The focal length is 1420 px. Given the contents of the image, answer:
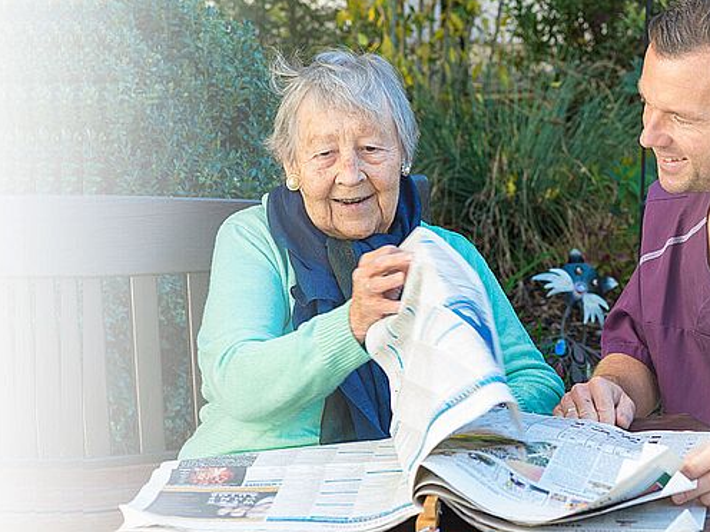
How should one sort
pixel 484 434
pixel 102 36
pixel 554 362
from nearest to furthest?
pixel 484 434
pixel 102 36
pixel 554 362

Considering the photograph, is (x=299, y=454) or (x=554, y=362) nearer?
(x=299, y=454)

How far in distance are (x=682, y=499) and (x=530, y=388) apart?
0.58 metres

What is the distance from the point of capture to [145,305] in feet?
8.13

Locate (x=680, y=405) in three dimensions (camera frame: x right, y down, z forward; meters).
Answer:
(0.53, 0.23, 2.30)

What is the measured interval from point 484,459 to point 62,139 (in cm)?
183

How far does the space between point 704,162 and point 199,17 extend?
5.01 ft

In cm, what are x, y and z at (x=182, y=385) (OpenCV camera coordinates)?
(-37, 26, 316)

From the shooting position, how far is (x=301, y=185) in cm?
222

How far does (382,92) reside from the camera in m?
2.18

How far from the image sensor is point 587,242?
14.9ft

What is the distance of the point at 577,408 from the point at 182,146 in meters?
1.48

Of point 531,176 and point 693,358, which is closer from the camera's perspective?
point 693,358

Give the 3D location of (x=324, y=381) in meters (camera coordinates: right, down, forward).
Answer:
(-0.04, 0.15, 1.87)

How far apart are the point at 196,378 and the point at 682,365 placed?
98cm

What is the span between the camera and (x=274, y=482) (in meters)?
1.66

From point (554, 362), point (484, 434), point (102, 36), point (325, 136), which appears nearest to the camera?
point (484, 434)

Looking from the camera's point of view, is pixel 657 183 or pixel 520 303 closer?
pixel 657 183

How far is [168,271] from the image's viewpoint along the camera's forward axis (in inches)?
98.8

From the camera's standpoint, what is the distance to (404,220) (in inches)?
90.5

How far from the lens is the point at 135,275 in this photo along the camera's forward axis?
2470 mm

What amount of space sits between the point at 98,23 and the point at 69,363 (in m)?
1.04

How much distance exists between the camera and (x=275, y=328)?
2.08m
